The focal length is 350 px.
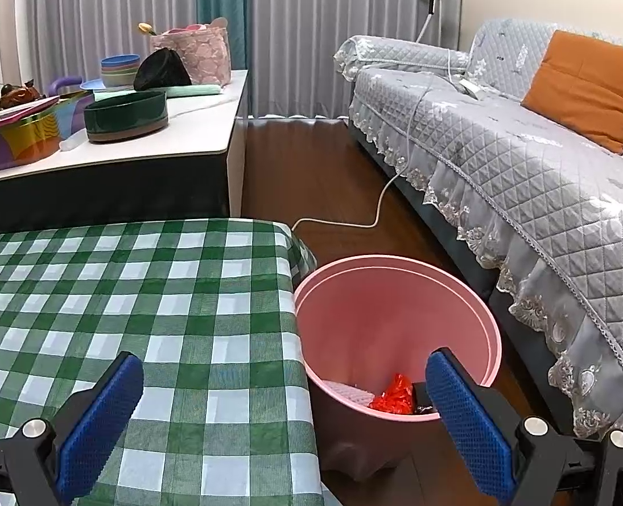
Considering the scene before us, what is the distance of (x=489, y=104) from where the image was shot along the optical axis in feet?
3.157

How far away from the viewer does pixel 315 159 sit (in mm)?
1568

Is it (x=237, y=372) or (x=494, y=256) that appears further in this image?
(x=494, y=256)

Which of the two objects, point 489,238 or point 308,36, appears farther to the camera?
point 308,36

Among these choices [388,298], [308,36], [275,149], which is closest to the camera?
[388,298]

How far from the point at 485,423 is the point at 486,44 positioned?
1982 mm

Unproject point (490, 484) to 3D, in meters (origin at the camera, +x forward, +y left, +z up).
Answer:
(0.061, -0.044, -0.054)

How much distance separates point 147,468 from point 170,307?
16.6 cm

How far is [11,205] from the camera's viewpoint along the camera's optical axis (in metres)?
0.386

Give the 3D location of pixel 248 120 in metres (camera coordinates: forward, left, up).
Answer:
(2.109, 0.391, 0.850)

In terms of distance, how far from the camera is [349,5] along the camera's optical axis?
5.821ft

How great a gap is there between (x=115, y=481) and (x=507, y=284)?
0.689 meters

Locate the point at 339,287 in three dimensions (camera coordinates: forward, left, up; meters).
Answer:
(0.459, -0.037, -0.045)

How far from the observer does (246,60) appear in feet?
6.176

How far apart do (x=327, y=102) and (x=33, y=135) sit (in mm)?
1997

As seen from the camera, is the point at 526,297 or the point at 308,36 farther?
the point at 308,36

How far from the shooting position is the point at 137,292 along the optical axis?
333 mm

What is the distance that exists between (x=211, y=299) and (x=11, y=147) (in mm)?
416

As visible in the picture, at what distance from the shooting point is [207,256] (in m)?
0.393

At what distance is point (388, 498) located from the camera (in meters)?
0.435

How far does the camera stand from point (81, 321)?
0.952 feet

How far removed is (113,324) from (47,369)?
0.082 metres

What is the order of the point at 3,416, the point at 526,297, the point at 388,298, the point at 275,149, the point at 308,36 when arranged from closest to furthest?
1. the point at 3,416
2. the point at 388,298
3. the point at 526,297
4. the point at 275,149
5. the point at 308,36
